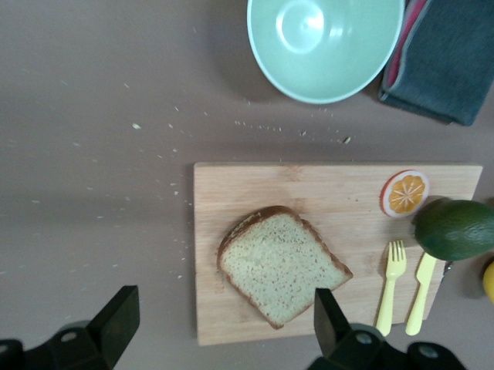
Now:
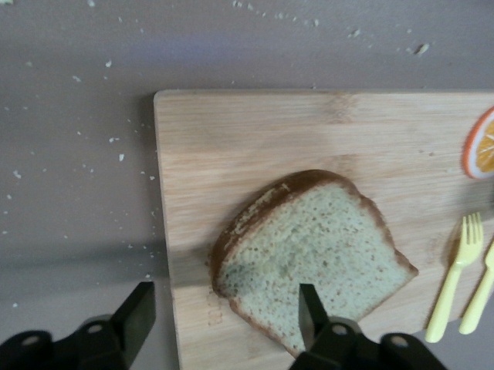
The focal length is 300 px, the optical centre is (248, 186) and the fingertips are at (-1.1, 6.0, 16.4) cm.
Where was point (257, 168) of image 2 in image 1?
[245, 203]
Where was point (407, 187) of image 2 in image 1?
[342, 219]
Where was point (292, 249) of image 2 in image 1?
[263, 249]
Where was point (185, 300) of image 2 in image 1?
[202, 274]
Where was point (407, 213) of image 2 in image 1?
[345, 236]
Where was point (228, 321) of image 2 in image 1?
[227, 292]
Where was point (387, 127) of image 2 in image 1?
[323, 184]
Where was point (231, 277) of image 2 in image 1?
[227, 261]
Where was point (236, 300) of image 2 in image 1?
[230, 275]
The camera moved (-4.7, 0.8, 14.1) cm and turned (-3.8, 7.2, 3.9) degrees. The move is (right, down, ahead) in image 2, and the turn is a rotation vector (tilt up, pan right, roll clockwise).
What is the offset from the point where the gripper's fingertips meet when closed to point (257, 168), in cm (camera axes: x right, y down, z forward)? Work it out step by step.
In image 1: (245, 203)
Lens distortion: small
Without the rotation = (245, 203) rotated by (3.8, -7.2, -3.9) degrees = (208, 185)
Shift in x = 208 - 257 = -49 px
Pixels from centre = 208 - 248 = -40 px
Depth = (focal length · move right - pixels from centre · move ahead) / shift = (300 · (-4.7) - (-40) · 14.1) / (-49) = (-1410 - (-564)) / (-49) = -846 / (-49) = 17.3 cm
Right of the camera = (x - centre x) · depth / focal length = (257 - 248) · 17.3 / 300 = 0.5 cm
Down from the camera = (y - centre y) · depth / focal length = (168 - 186) · 17.3 / 300 = -1.0 cm
From the fingertips = (right, down, depth) - fingertips = (0.5, -1.0, 17.3) - (-1.1, 6.0, 16.4) = (1.6, -7.0, 0.9) cm
Between the fingers? no
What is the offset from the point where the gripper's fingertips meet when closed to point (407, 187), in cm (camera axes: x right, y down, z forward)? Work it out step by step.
In image 1: (342, 219)
Lens distortion: small
Without the rotation = (342, 219) rotated by (3.8, -7.2, -3.9) degrees = (303, 193)
Shift in x = 303 - 407 = -104 px
Pixels from centre = 303 - 248 = 55 px
Depth = (focal length · move right - pixels from centre · move ahead) / shift = (300 · (-4.7) - 55 · 14.1) / (-104) = (-1410 - 775.5) / (-104) = -2185.5 / (-104) = 21.0 cm
Right of the camera = (x - centre x) · depth / focal length = (407 - 248) · 21.0 / 300 = 11.1 cm
Down from the camera = (y - centre y) · depth / focal length = (187 - 186) · 21.0 / 300 = 0.1 cm
From the fingertips = (right, down, depth) - fingertips = (11.1, 0.1, 21.0) - (-1.1, 6.0, 16.4) = (12.2, -5.9, 4.6) cm
Between the fingers? no
